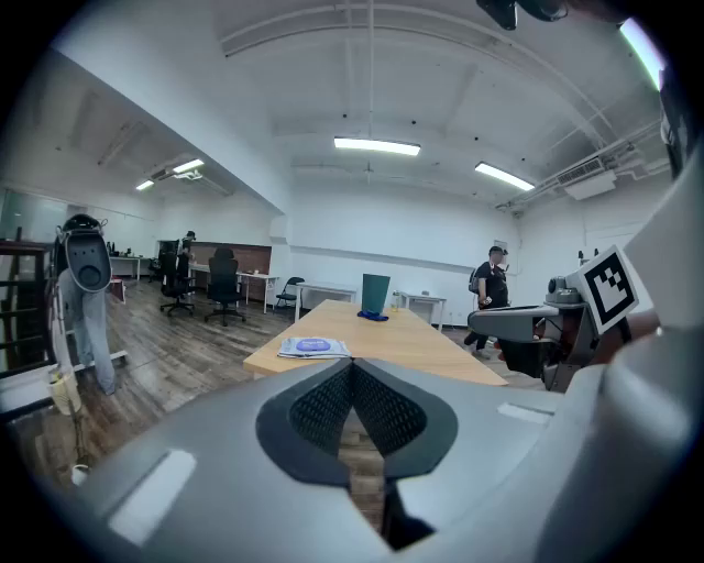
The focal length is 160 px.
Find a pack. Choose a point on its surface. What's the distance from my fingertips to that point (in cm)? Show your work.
Where the fingertips would meet: pixel (362, 352), depth ~ 11.0 cm
Pack: pixel (312, 348), depth ~ 49.6 cm
Forward = object depth - fingertip depth = 49.6 - 11.0 = 38.6 cm
Right of the fingertips ~ -12.9 cm
Down from the fingertips ~ 17.4 cm
Total distance = sqrt(forward**2 + right**2 + down**2) = sqrt(38.6**2 + (-12.9)**2 + 17.4**2) = 44.3 cm
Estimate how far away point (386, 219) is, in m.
3.400
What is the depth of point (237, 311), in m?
2.649
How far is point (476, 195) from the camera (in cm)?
297.1
